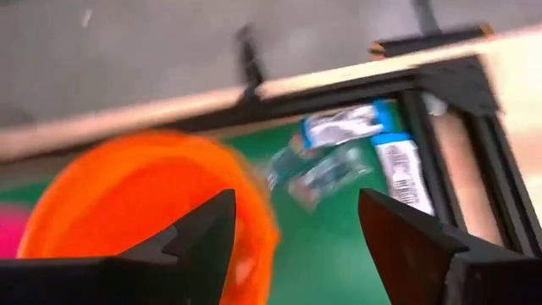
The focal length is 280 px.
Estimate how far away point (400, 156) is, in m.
0.25
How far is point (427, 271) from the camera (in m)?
0.07
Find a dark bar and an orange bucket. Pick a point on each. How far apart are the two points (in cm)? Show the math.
Dark bar: at (441, 191), depth ≈ 24.2 cm
Orange bucket: at (134, 185), depth ≈ 18.5 cm
Offset in the image plane ≈ 24.2 cm
Depth offset = 24.2 - 18.5 = 5.7 cm
Distance = sqrt(offset in the image plane^2 + depth offset^2) = sqrt(24.2^2 + 5.7^2) = 24.9 cm
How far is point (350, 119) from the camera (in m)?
0.26
